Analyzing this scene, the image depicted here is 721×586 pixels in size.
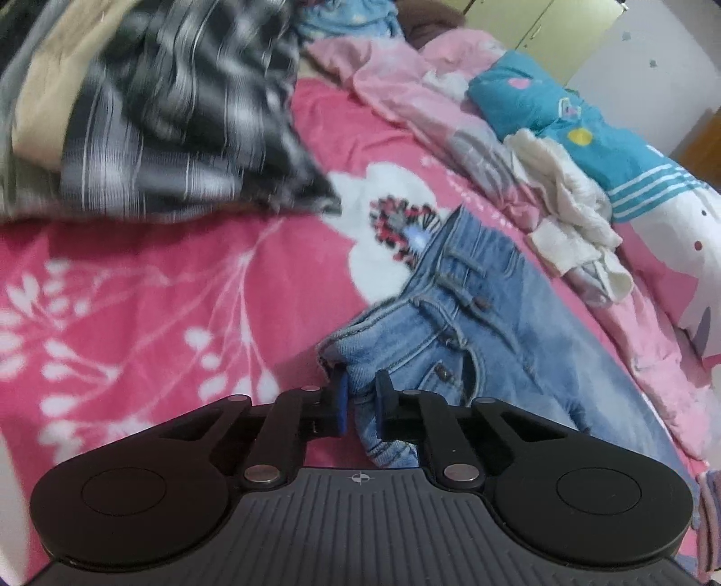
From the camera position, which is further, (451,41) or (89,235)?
(451,41)

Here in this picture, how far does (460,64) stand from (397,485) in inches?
36.83

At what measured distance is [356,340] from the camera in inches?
6.39

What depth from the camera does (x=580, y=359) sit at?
340 mm

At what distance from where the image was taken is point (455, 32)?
2.420 feet

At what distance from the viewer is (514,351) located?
279 millimetres

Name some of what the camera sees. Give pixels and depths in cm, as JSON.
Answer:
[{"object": "jeans", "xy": [487, 325], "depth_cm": 28.3}, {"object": "pink floral bed", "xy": [157, 293], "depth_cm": 16.5}]

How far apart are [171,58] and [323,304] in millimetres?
184

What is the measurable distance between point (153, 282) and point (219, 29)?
0.598 feet

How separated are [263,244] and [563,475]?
0.222 meters

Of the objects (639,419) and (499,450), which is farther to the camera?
(639,419)

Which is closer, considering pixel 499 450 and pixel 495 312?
pixel 499 450

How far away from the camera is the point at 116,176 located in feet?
0.396

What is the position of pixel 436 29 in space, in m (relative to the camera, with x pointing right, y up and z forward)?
(0.221, 0.794, 0.757)

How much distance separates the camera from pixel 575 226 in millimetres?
495

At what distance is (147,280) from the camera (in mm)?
165

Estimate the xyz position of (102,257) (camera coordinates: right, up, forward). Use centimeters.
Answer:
(-15.2, 2.3, 15.5)

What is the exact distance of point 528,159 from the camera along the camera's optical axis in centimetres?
50.9
